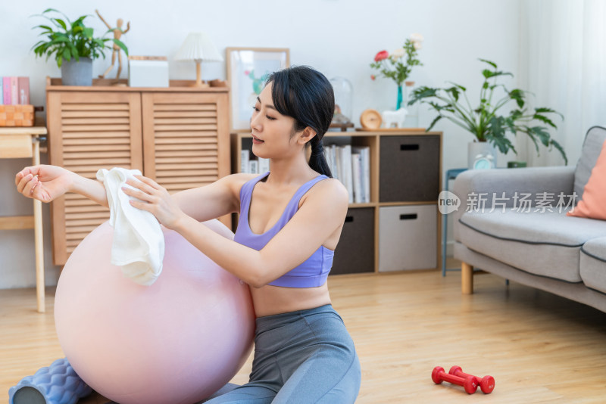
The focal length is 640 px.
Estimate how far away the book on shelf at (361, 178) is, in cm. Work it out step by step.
Edge pixels: (360, 146), (360, 203)
True size ≈ 32.5 cm
Size in pixels = 203 - 146 = 57 px
Distance from the camera = focal length * true size / size in pixels = 640 * 32.5 / 57 = 364.9 cm
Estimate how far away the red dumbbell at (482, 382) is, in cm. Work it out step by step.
Edge pixels: (452, 366), (493, 389)
True size ≈ 14.4 cm
Size in pixels = sqrt((493 - 452)^2 + (389 - 366)^2) = 47 px
Distance from the camera = focal length * true size / size in pixels = 640 * 14.4 / 47 = 196.1 cm
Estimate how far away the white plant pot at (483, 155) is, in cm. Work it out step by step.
Edge pixels: (467, 155), (496, 155)
True size ≈ 16.1 cm
Size in pixels = 496 - 467 = 29 px
Distance from the camera = focal length * true size / size in pixels = 640 * 16.1 / 29 = 355.3 cm
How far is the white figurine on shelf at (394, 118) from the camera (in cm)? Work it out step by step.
Edge pixels: (381, 114), (407, 114)
True size ≈ 15.4 cm
Size in pixels = 407 - 381 = 26 px
Distance from the camera = focal length * true size / size in pixels = 640 * 15.4 / 26 = 379.1 cm
